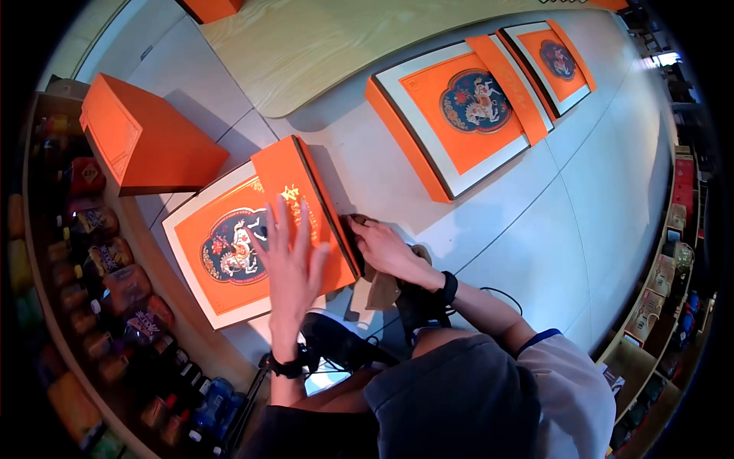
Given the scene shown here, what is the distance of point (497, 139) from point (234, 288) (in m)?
0.584

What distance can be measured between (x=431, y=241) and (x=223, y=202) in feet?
1.436

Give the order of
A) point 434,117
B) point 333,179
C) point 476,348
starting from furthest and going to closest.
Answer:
point 333,179 > point 434,117 > point 476,348

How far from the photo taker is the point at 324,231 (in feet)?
1.264

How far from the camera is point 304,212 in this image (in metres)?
0.325

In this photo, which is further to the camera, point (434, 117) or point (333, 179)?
point (333, 179)

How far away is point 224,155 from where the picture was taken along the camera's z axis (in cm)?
44.9

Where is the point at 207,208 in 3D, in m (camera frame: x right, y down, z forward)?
(-0.293, -0.044, 0.368)

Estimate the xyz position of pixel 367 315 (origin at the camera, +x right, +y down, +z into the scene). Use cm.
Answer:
(0.8, 20.2, 54.3)

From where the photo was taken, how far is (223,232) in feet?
1.241

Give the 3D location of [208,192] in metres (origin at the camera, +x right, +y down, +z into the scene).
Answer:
(-0.292, -0.073, 0.365)

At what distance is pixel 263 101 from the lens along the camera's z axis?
34.0 cm

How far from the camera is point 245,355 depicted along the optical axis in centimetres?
55.3

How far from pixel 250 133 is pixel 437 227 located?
0.479 metres

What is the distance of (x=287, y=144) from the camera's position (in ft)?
1.167

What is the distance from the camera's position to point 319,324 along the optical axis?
0.486 metres

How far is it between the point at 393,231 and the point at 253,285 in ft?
0.914

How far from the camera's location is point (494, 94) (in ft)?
1.181

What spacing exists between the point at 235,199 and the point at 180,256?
189 millimetres

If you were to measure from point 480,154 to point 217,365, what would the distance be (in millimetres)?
791

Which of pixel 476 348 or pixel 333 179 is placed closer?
pixel 476 348

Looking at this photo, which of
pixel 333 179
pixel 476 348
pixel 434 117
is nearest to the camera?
pixel 476 348
